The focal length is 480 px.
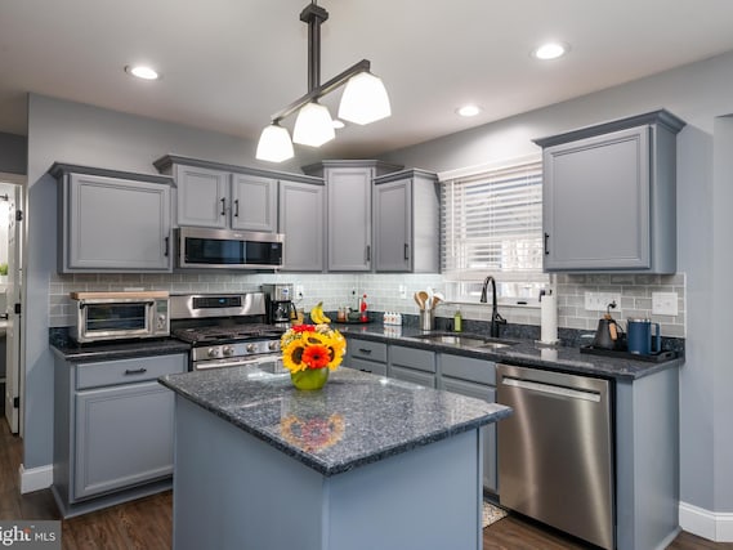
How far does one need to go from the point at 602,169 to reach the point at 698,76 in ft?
2.34

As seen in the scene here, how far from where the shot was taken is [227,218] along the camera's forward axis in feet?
12.4

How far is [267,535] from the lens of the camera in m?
1.52

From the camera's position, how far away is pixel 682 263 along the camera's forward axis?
2651 mm

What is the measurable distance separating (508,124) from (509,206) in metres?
0.61

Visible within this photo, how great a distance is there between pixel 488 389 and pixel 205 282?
242cm

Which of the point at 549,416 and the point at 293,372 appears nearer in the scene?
the point at 293,372

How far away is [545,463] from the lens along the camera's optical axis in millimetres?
2572

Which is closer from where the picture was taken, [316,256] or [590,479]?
[590,479]

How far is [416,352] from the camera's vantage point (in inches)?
133

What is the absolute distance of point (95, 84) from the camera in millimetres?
3074

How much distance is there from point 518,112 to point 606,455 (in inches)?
92.6

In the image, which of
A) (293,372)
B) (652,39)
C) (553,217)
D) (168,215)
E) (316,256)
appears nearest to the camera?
(293,372)

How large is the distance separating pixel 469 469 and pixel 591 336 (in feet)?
5.60

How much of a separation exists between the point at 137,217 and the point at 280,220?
3.61ft

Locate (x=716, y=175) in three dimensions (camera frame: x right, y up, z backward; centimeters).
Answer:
(190, 54, -255)

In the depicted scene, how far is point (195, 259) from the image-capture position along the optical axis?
3514 mm

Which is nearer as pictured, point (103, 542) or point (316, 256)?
point (103, 542)

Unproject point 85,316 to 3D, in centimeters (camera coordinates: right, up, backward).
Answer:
(-177, -26, -312)

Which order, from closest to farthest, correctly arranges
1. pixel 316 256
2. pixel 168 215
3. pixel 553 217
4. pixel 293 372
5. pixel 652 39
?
1. pixel 293 372
2. pixel 652 39
3. pixel 553 217
4. pixel 168 215
5. pixel 316 256

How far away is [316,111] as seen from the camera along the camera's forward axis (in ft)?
6.15

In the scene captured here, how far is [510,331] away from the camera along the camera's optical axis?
350 centimetres

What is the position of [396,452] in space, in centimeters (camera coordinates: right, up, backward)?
(8, -48, -130)
